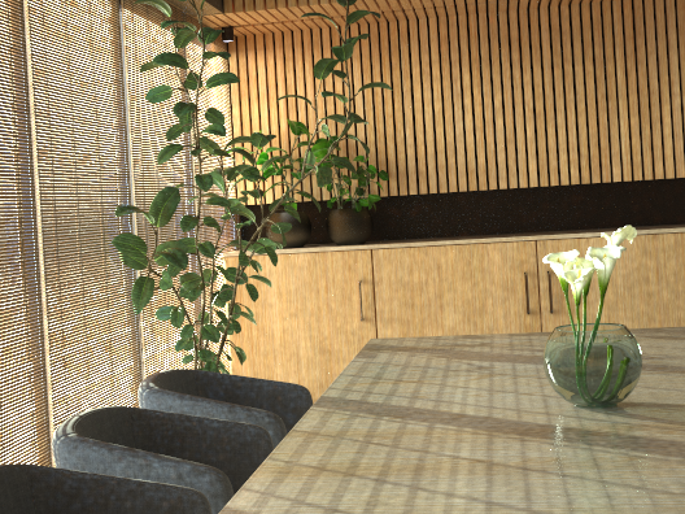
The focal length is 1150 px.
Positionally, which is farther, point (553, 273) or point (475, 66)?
point (475, 66)

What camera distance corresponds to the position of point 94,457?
3523mm

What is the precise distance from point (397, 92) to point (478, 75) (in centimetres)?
66

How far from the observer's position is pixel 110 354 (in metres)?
6.36

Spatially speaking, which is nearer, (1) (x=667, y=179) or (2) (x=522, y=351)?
(2) (x=522, y=351)

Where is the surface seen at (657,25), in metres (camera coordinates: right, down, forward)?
(2.46, -1.82, 9.14)

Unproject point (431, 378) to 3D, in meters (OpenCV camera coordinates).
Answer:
(0.33, 0.45, 4.33)

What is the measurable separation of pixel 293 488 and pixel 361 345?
6225 mm

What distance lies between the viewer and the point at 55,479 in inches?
126

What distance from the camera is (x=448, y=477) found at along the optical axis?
9.17ft

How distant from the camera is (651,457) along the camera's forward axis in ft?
9.51

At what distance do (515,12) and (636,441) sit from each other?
6.68m

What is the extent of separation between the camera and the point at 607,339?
350 centimetres

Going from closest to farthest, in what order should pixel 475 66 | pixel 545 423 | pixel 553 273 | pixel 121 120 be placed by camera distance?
1. pixel 545 423
2. pixel 121 120
3. pixel 553 273
4. pixel 475 66

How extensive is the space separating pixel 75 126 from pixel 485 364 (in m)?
2.62

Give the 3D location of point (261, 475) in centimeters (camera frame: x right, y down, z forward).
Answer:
(-20, 55, 289)

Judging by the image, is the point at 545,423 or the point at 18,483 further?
the point at 545,423

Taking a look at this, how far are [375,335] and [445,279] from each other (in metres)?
0.69

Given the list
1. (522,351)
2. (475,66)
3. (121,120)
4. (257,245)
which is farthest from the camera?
(475,66)

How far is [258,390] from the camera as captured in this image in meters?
4.97

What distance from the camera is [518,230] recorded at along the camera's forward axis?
956 cm

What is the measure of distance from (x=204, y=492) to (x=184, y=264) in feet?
9.60

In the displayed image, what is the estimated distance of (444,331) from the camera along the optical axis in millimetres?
8879
